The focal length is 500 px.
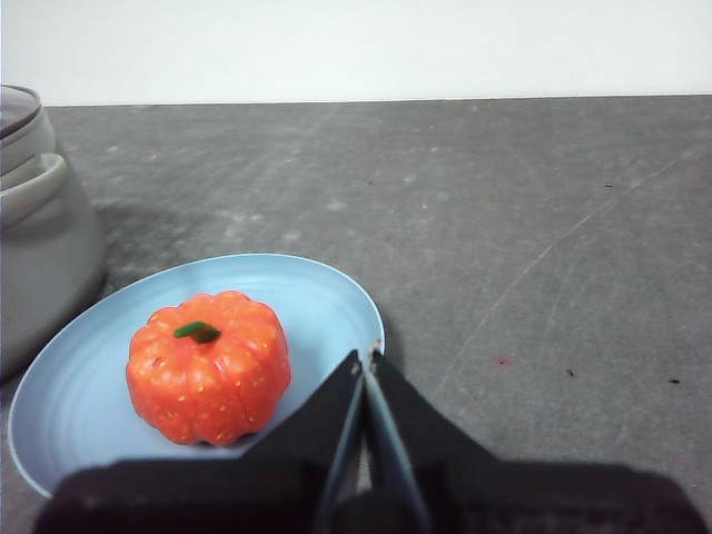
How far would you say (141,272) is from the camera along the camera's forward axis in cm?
40.4

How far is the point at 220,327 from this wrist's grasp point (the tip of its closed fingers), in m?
0.14

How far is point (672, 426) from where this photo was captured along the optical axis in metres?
0.25

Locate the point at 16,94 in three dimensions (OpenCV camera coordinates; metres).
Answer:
(-0.243, -0.120, 0.350)

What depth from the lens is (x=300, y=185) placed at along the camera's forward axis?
52.0cm

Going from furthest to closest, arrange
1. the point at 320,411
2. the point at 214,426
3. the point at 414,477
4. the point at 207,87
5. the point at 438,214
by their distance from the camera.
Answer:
the point at 207,87 → the point at 438,214 → the point at 214,426 → the point at 320,411 → the point at 414,477

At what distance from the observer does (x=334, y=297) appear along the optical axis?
335 millimetres

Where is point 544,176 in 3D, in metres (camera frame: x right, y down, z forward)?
(0.175, -0.087, 0.491)

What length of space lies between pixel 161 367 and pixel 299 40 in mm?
627

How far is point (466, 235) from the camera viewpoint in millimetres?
412

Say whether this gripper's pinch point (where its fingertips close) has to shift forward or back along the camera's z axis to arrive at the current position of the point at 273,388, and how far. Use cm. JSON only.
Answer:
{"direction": "forward", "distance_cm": 11.5}

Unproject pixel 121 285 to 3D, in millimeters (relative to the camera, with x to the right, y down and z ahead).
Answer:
(-188, 16, 390)

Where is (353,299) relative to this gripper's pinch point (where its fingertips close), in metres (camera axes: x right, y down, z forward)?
(-0.008, -0.004, 0.190)

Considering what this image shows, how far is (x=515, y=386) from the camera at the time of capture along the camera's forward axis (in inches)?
10.92

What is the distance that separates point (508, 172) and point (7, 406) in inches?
17.62

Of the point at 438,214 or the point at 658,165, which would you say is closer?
the point at 438,214

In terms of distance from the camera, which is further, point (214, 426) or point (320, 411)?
point (214, 426)

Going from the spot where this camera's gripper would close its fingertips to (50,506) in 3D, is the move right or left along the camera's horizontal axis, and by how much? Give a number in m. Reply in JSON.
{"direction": "left", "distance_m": 0.032}

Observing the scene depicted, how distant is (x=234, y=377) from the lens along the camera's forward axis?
9.15 inches

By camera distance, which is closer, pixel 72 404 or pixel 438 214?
pixel 72 404

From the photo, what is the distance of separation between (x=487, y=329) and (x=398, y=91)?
524 millimetres

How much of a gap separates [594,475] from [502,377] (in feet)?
0.78

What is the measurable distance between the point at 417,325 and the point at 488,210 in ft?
0.54

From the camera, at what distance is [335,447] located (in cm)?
8.2

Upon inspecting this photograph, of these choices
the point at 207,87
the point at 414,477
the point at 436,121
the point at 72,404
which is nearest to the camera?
the point at 414,477

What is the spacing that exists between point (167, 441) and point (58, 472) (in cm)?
4.9

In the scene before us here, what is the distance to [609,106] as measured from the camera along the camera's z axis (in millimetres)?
647
